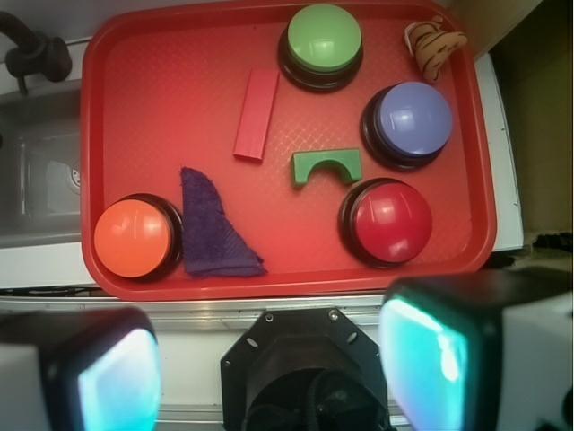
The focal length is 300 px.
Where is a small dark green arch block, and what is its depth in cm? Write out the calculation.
Location: (329, 163)
Edge pixels: (293, 170), (361, 165)
Size in the image = √((361 - 293)² + (170 - 165)²) = 68 px
Physical size ≈ 6.3 cm
Distance from the camera = focal length × physical size / size in the image = 300 × 6.3 / 68 = 27.8 cm
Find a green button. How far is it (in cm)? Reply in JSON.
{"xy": [324, 40], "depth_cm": 27.6}
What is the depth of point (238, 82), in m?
0.304
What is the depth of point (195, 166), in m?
0.296
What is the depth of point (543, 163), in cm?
28.6
